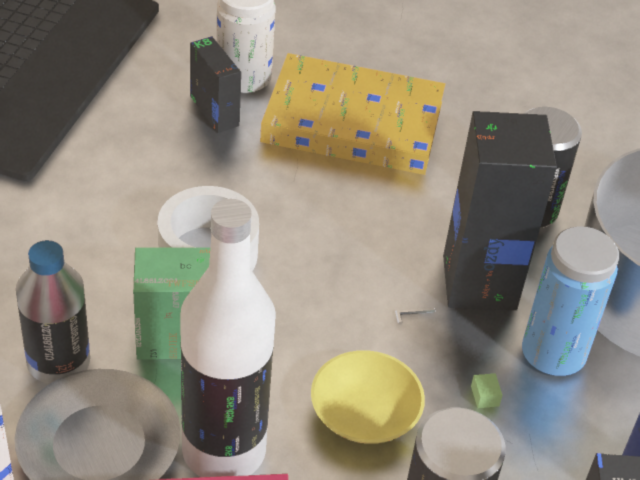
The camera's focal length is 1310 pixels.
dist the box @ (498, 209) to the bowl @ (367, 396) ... 0.2 meters.
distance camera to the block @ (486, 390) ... 1.2 meters.
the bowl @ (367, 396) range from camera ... 1.2 meters.
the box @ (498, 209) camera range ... 1.2 meters.
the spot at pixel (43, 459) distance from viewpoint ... 1.1 meters.
